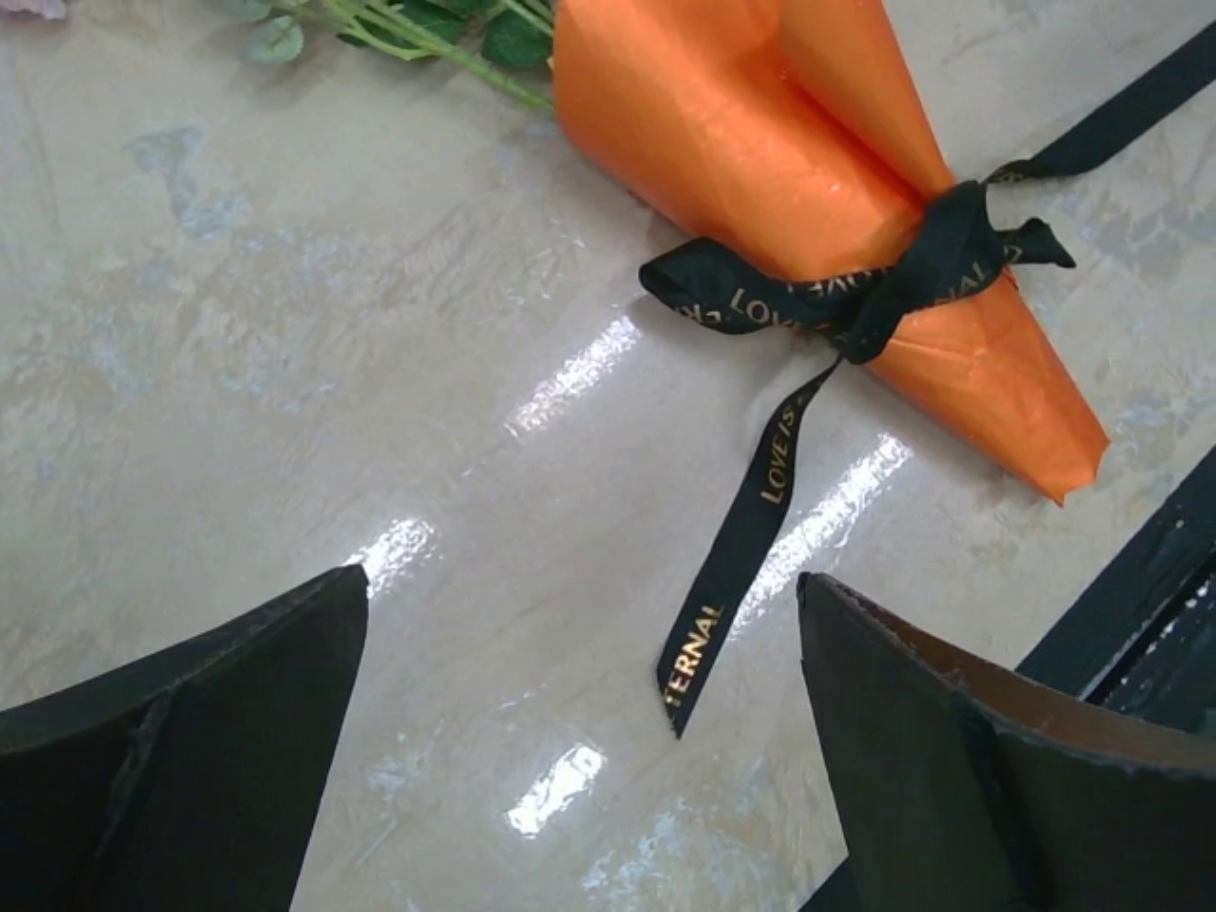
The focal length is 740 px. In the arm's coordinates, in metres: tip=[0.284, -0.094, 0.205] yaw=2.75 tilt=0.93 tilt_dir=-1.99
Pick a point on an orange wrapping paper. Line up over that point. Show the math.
Orange wrapping paper: at (766, 122)
Where the gripper would land: (578, 554)
Error right in the picture ~ 0.072 m
Error up in the picture ~ 0.168 m
Picture right, in the arm's axes = (cos(yaw), sin(yaw)) = (cos(2.75), sin(2.75)) = (-0.924, 0.382)
Picture up, in the arm's axes = (-sin(yaw), cos(yaw)) = (-0.382, -0.924)
Move = error right * picture right + error up * picture up = 0.072 * (-0.924, 0.382) + 0.168 * (-0.382, -0.924) = (-0.131, -0.128) m
Goal = tip + move = (0.284, -0.094) + (-0.131, -0.128) = (0.153, -0.222) m
Distance to move = sqrt((-0.131)**2 + (-0.128)**2) = 0.183 m
Lined up already (within 0.02 m)? 0.183 >= 0.02, so no
